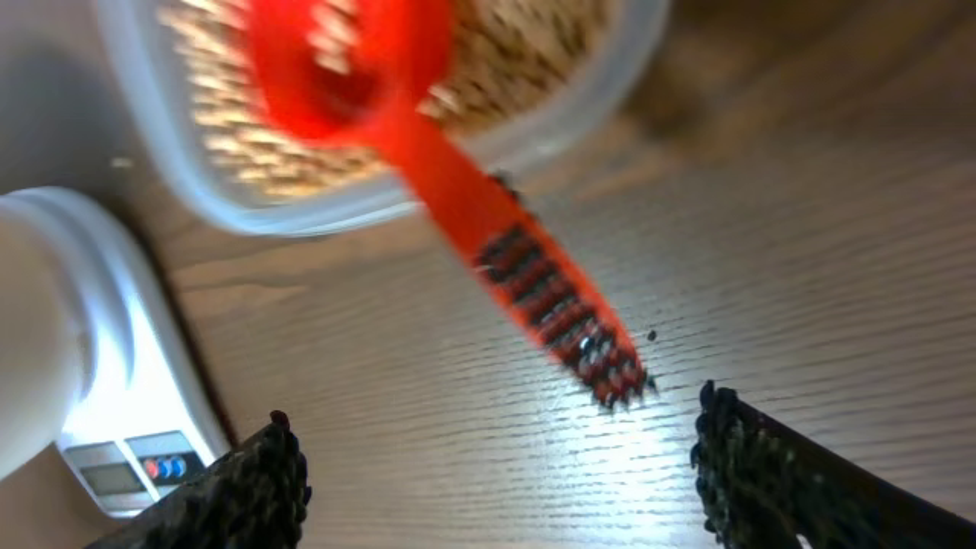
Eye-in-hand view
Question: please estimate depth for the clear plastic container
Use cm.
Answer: Its depth is about 15.9 cm.

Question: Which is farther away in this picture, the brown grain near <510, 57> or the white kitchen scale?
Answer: The farther one is the white kitchen scale.

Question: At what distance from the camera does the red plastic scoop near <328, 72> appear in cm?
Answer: Around 15.1 cm.

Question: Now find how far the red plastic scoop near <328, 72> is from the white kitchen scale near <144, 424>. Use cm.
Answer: About 26.3 cm.

